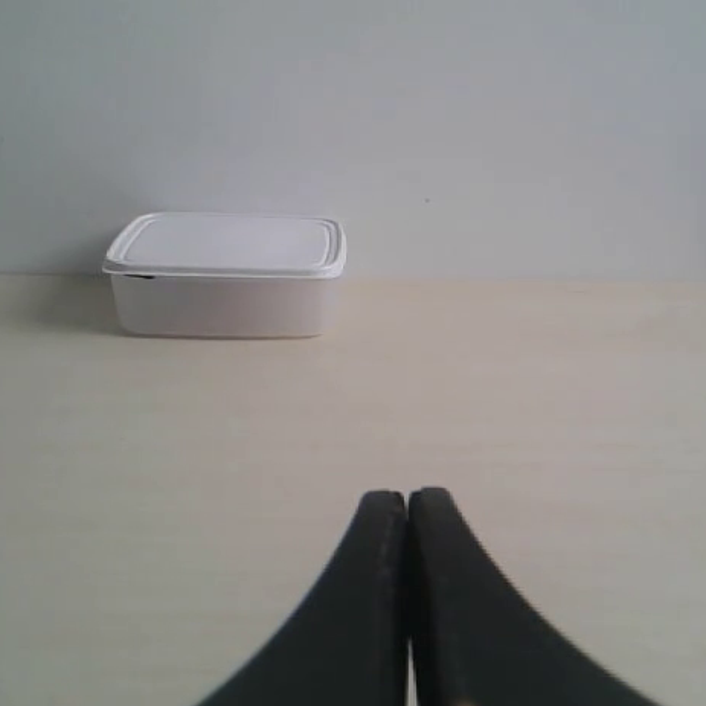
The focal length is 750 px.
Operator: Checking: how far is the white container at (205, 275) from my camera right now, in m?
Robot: Looks like 0.58 m.
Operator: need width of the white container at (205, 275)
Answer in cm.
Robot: About 18 cm, judging by the image.
